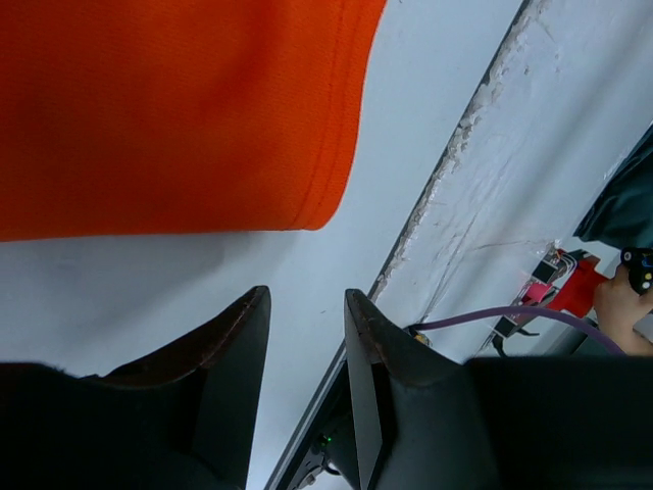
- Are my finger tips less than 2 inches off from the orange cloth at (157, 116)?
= No.
